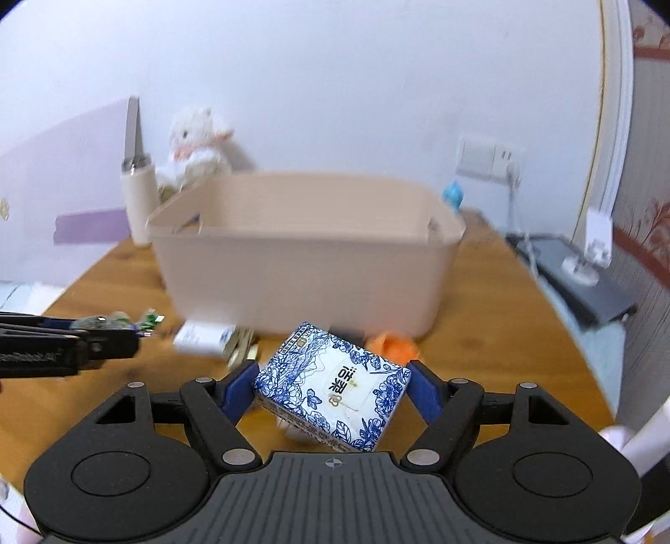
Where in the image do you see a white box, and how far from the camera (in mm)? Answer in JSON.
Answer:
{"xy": [201, 337], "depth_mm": 280}

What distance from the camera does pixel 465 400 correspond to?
8.2 centimetres

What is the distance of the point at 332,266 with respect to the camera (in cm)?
24.2

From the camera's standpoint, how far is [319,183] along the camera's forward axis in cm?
40.1

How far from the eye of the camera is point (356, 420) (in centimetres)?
11.3

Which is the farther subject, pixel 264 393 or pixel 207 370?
pixel 207 370

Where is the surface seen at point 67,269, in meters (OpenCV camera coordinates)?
(-0.852, -0.075, 0.719)

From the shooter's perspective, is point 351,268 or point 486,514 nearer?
point 486,514

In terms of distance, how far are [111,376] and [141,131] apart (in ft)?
2.26

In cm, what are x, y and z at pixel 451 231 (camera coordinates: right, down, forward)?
(11.2, -6.0, 28.6)

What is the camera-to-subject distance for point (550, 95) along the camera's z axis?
496mm

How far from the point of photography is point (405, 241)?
227 mm

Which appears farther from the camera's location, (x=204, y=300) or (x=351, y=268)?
(x=204, y=300)

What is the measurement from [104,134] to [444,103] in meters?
0.83

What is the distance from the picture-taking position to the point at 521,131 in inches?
22.27

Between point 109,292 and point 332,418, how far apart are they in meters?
0.41

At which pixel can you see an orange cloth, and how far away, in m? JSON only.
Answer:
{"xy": [395, 345], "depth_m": 0.264}

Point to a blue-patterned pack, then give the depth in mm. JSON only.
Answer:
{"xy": [333, 387], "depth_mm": 122}

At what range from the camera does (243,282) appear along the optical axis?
0.841 feet

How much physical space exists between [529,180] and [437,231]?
0.51 meters
